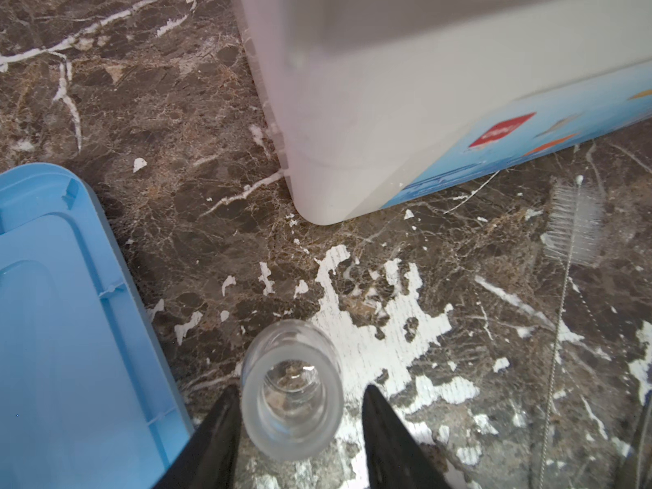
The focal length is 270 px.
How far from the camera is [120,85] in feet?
0.621

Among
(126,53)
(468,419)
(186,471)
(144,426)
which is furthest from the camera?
(126,53)

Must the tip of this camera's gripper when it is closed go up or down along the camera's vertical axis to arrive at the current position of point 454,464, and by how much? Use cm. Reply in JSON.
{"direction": "down", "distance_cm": 7.0}

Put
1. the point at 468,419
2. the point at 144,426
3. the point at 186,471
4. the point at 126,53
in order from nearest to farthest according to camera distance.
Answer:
the point at 186,471, the point at 144,426, the point at 468,419, the point at 126,53

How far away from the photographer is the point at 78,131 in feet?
0.588

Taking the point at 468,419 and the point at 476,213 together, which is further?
the point at 476,213

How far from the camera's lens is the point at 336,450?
162 mm

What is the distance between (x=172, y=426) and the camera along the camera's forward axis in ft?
0.488

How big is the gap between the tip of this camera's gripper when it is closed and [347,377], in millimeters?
84

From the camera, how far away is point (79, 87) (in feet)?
0.609

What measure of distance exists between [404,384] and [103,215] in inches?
8.31

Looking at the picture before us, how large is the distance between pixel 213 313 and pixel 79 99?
0.179 meters

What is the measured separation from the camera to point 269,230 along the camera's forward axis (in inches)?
7.15

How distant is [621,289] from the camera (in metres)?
0.202

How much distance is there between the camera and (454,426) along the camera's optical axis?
0.566 ft

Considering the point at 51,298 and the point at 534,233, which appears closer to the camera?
the point at 51,298

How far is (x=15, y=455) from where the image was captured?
0.445 feet

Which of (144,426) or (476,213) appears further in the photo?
(476,213)

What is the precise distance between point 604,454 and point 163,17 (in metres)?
0.409

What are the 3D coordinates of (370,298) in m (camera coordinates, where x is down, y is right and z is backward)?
(0.032, 0.027, -0.181)

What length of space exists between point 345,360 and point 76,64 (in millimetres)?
280

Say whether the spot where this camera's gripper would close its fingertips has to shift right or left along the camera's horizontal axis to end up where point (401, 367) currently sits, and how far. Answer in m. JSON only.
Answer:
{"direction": "right", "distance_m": 0.056}

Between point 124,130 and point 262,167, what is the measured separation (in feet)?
0.336

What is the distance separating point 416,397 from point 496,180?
0.149m

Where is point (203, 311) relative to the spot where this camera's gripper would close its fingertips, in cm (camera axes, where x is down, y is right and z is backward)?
(-1.1, -6.8, -7.3)

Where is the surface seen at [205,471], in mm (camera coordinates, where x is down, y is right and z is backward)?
(48, -28, -60)

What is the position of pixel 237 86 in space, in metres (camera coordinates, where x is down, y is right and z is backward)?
(-0.110, -0.067, -0.199)
